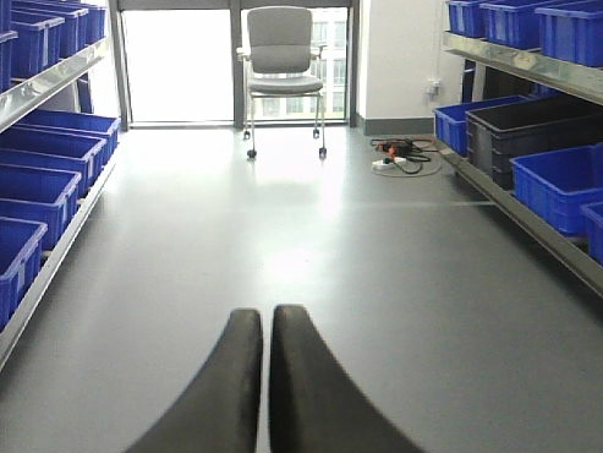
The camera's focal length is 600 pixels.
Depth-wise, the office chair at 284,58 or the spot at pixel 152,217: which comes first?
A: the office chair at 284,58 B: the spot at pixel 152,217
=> B
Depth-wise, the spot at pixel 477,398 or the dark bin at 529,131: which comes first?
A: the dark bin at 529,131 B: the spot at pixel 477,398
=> B
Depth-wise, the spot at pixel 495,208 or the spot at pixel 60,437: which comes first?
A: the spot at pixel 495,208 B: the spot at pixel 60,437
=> B
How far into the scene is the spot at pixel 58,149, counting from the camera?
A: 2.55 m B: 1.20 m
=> A
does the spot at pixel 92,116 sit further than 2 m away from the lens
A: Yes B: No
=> A
